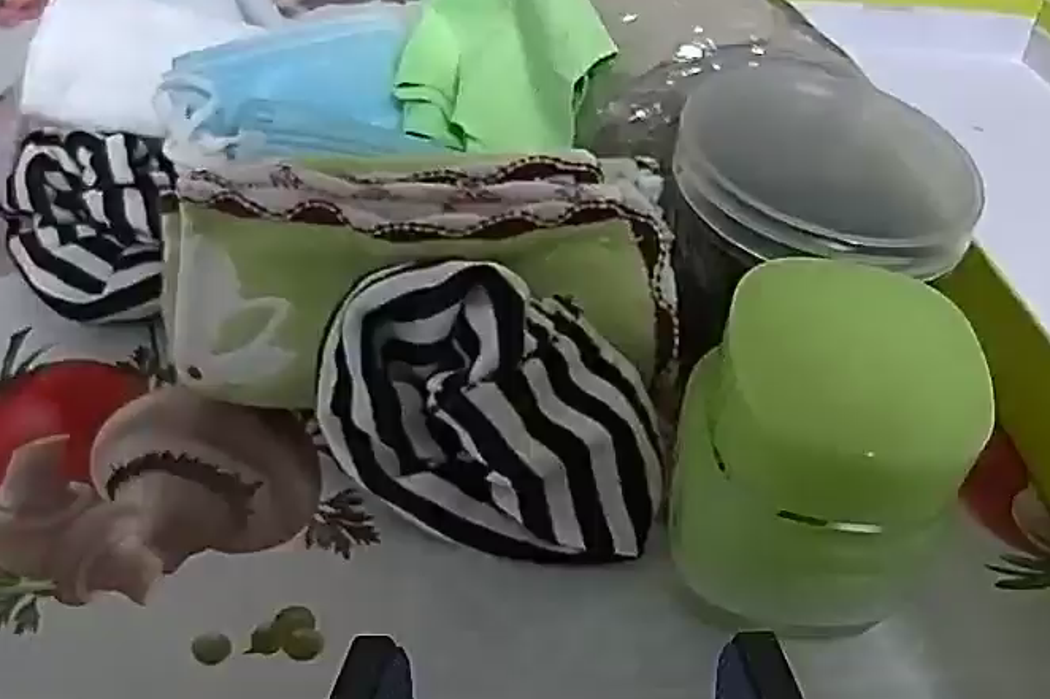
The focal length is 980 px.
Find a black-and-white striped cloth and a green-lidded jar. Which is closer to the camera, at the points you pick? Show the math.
Black-and-white striped cloth: at (489, 422), depth: about 17.4 cm
Green-lidded jar: at (822, 446), depth: about 14.8 cm
Depths: 14.8 < 17.4
Closer to the camera: green-lidded jar
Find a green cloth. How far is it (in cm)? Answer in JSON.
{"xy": [505, 34], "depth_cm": 25.4}
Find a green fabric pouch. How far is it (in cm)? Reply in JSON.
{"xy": [306, 287], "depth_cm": 20.0}
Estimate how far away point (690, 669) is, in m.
0.185
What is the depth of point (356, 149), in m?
0.228
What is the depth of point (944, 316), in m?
0.168
